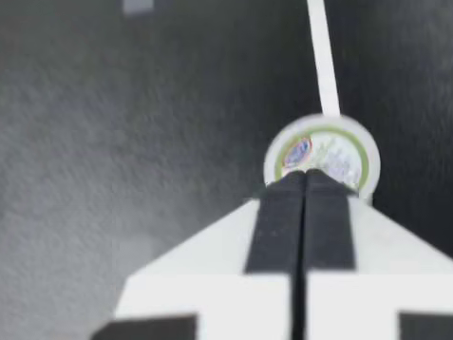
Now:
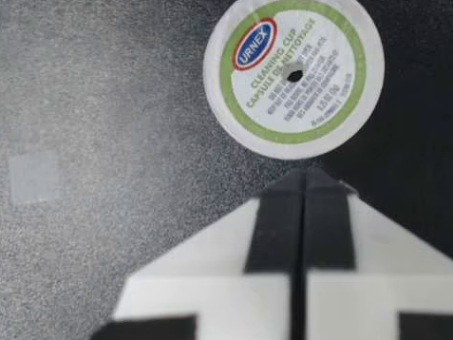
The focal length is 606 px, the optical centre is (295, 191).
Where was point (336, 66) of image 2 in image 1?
[349, 165]
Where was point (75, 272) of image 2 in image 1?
hidden
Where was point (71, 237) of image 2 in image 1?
hidden
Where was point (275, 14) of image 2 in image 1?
[311, 134]
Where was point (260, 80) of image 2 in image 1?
hidden
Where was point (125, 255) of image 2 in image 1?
hidden
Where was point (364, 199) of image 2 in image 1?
hidden
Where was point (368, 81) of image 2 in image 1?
[370, 175]
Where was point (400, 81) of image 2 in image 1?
[395, 188]
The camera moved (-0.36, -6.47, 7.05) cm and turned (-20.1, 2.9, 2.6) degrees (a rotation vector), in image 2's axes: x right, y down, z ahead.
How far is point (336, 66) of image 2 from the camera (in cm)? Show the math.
Match in image 1: (349, 165)
Lens distortion: small
With the camera's turn undone = (349, 165) rotated by (20.1, -2.9, -2.6) degrees = (315, -62)
Parallax in y = -62 - 66 = -128 px
Pixels from centre = -62 - 191 = -253 px
Depth = (focal length · move down - pixels from centre · move ahead) / parallax = (606 · (-6.47) - (-253) · 7.05) / (-128) = (-3920.82 - (-1783.65)) / (-128) = -2137.17 / (-128) = 16.7 cm
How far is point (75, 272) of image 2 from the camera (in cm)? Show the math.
Match in image 1: hidden, so can't triangulate
Depth by eye ≈ 20.6 cm
